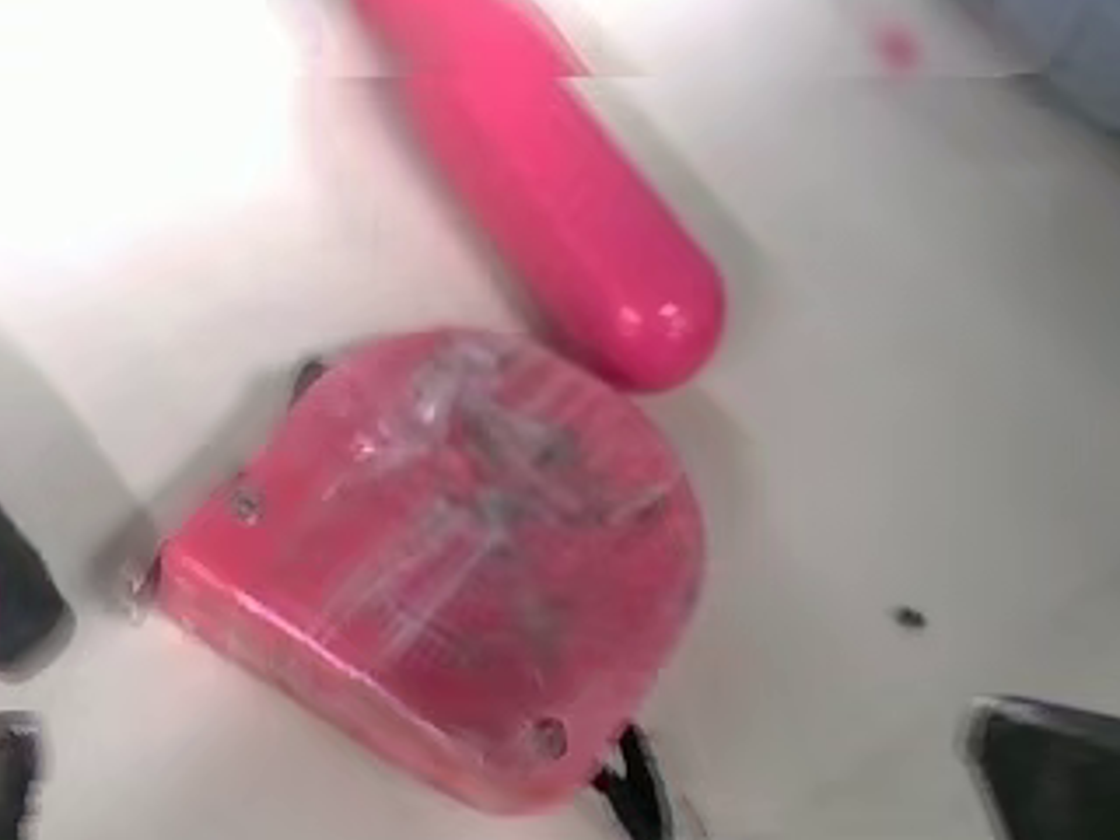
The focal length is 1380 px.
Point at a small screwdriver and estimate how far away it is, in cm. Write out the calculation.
Position in the image: (607, 260)
Endpoints: (410, 119), (552, 24)
Span in pixels = sqrt((552 - 410)^2 + (119 - 24)^2) = 171 px
Physical span: about 2.5 cm
Distance from the camera = focal length * physical span / span in pixels = 1380 * 2.5 / 171 = 20.2 cm
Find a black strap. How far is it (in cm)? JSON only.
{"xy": [631, 785], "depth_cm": 16.6}
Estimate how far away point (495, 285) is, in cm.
19.5
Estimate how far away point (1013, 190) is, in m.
0.218
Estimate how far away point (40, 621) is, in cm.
15.3
